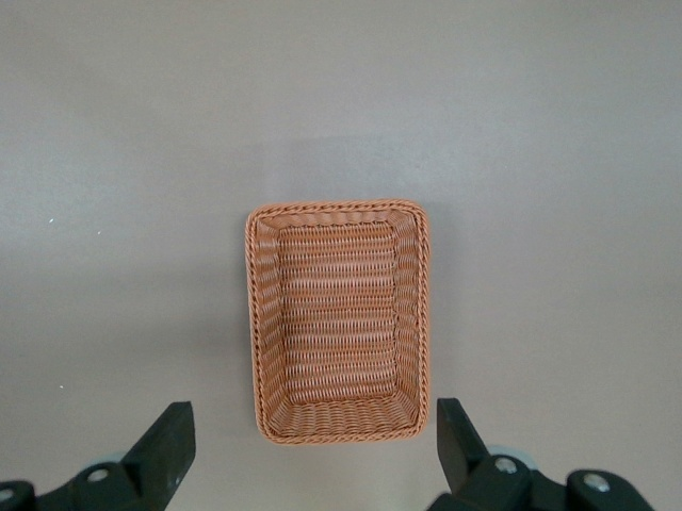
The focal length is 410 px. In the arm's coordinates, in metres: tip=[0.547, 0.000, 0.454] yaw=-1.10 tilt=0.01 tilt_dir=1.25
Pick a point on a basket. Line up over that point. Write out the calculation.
Basket: at (337, 270)
Going straight down, the gripper lands at: (334, 264)
Error right in the picture ≈ 0.004 m
Error up in the picture ≈ -0.010 m
Picture right, in the arm's axes = (cos(yaw), sin(yaw)) = (cos(-1.10), sin(-1.10)) = (0.454, -0.891)
Picture up, in the arm's axes = (-sin(yaw), cos(yaw)) = (0.891, 0.454)
Move = error right × picture right + error up × picture up = 0.004 × (0.454, -0.891) + (-0.010) × (0.891, 0.454) = (-0.007, -0.008) m
New position = tip + move = (0.547, 0.000) + (-0.007, -0.008) = (0.540, -0.008) m
Length of the move = √((-0.007)² + (-0.008)²) = 0.011 m
Lined up before moving (within 0.02 m)? 0.011 < 0.02, so yes
